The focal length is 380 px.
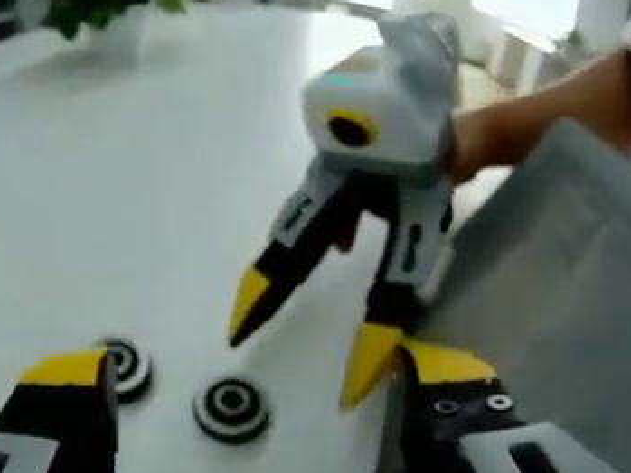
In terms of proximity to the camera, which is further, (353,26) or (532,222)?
(353,26)

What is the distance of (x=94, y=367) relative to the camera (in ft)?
0.30

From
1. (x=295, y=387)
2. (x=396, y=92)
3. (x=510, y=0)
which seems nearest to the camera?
(x=396, y=92)

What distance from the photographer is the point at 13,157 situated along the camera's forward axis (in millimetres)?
356

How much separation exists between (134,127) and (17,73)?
17.31 inches

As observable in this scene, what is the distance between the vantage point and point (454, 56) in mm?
173

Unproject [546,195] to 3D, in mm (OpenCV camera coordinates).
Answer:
(167, -21, 240)

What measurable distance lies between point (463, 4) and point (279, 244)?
5.46 metres

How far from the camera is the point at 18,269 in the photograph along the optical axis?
0.25 meters

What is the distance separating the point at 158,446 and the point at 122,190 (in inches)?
10.46

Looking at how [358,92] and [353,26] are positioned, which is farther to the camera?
[353,26]

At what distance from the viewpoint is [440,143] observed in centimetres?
19.0

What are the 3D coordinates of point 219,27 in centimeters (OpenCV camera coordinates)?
(-29.1, -66.0, 106.5)

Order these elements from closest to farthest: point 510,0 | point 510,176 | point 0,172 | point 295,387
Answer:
point 295,387
point 510,176
point 0,172
point 510,0

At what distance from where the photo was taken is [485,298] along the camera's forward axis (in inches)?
10.28

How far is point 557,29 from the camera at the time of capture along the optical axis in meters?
4.03

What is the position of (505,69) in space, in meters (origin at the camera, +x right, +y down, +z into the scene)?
(2.418, -1.896, 4.003)

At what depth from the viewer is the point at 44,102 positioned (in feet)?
1.59

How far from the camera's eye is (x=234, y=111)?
55.2 centimetres

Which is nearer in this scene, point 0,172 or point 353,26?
point 0,172

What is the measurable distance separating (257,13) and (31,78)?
3.619 ft

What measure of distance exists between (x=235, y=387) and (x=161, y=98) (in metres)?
0.51

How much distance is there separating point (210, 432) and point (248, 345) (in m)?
0.07
